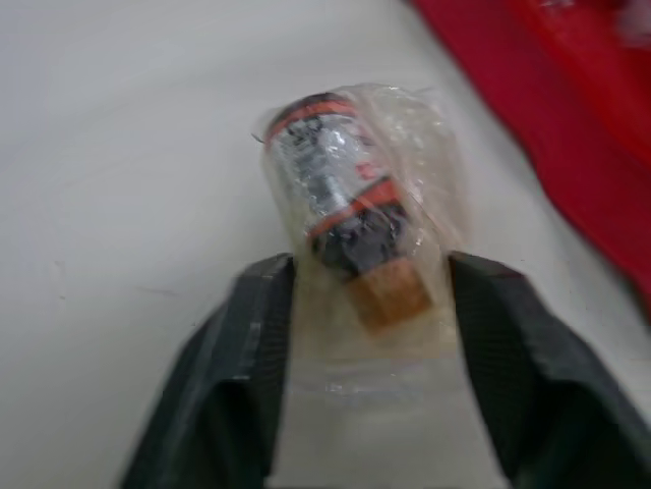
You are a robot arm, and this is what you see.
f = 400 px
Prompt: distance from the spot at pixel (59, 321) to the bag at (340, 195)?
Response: 76 millimeters

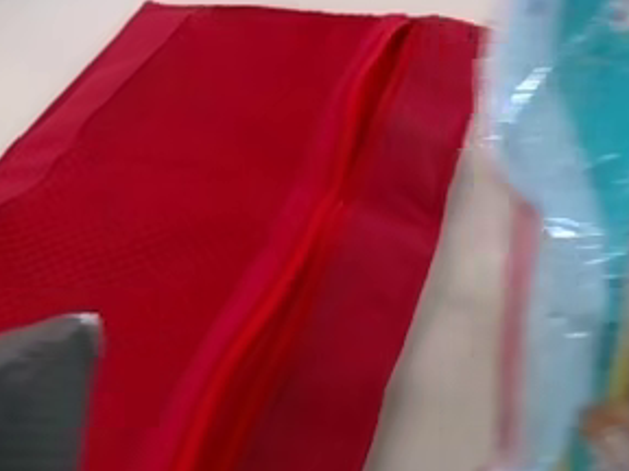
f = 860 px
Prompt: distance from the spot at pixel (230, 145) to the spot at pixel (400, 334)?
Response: 109 millimeters

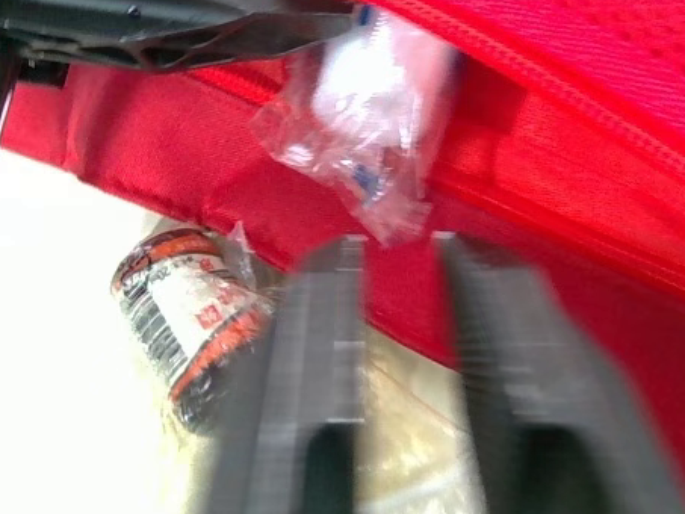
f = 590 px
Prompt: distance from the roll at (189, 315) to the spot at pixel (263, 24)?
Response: 58 millimeters

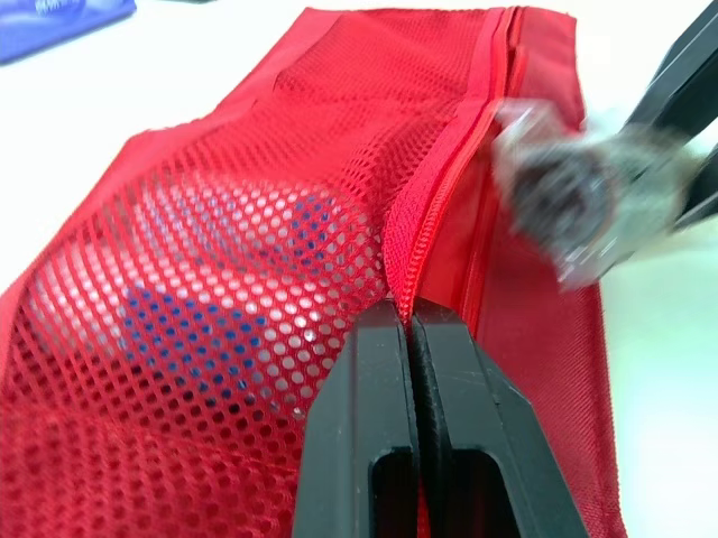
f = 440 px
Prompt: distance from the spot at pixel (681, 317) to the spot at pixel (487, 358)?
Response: 85 millimeters

